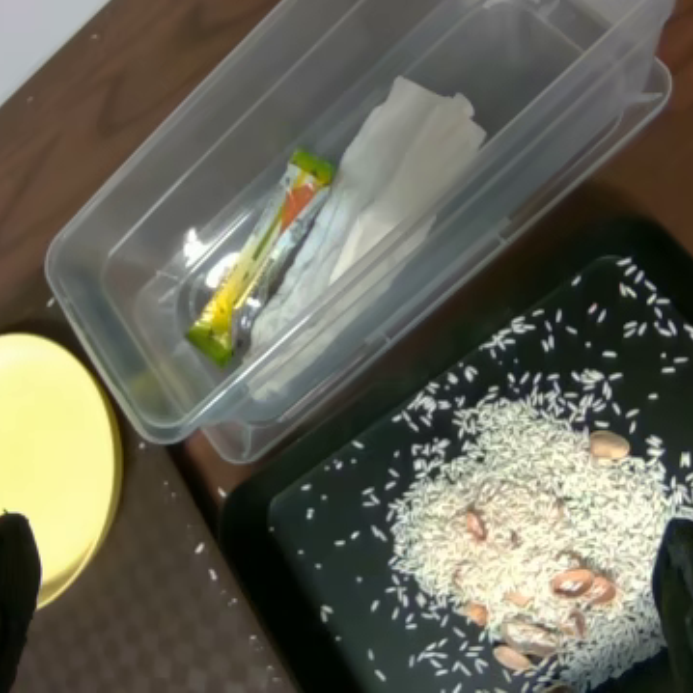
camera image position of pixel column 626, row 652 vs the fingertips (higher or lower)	lower
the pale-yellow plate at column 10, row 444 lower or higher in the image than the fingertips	higher
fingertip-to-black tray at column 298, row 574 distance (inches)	11.0
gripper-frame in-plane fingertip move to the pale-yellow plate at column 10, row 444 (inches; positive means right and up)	[-9.1, -6.9]
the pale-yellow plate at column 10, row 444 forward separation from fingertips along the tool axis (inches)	11.6
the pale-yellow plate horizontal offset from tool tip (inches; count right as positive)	-9.1
